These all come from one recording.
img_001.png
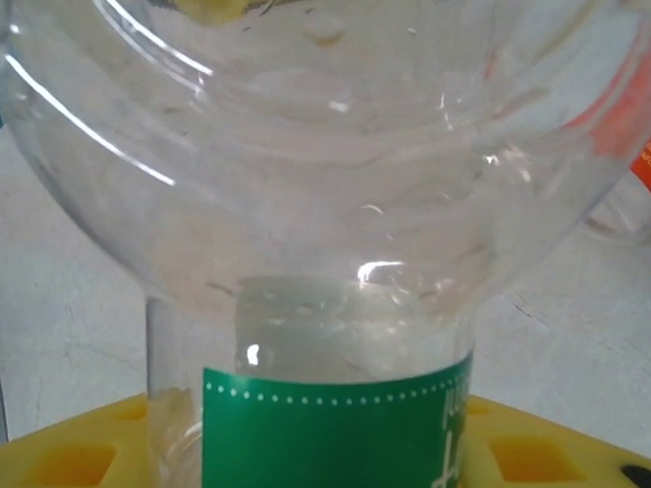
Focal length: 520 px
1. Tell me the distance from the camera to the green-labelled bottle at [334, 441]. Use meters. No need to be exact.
0.04 m.
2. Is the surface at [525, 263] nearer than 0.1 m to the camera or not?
No.
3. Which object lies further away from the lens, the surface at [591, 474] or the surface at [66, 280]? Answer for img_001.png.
The surface at [66, 280].
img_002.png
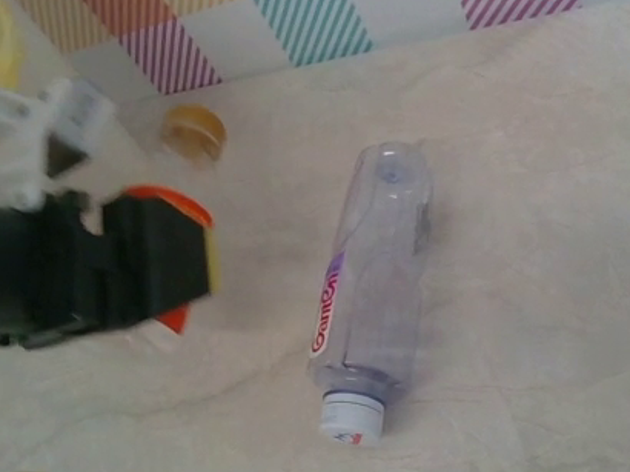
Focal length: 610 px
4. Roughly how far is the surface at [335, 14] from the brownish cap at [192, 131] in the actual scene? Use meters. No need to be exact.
0.16 m.
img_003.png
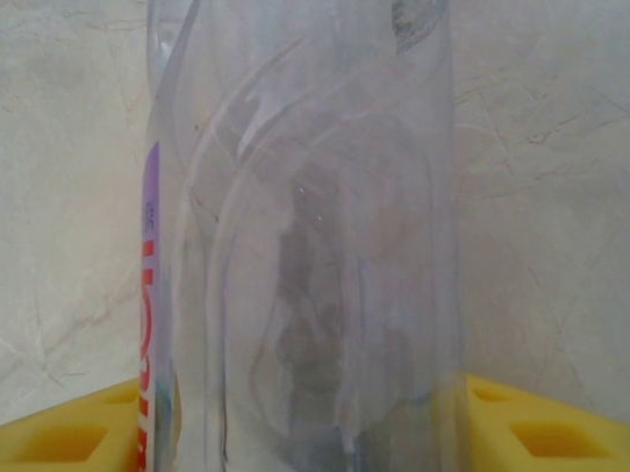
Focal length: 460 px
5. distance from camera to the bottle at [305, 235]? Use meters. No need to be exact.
0.11 m.
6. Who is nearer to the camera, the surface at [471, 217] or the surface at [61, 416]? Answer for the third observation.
The surface at [61, 416].
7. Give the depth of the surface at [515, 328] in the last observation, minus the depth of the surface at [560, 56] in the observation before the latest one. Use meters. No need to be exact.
-0.33 m.
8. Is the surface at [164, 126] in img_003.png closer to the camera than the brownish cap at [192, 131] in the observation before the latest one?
Yes.
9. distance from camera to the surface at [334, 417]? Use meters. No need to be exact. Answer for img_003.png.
0.11 m.
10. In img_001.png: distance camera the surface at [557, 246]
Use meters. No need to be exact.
0.24 m.
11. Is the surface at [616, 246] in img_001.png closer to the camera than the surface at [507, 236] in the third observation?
No.
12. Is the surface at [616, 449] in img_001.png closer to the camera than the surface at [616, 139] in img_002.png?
Yes.
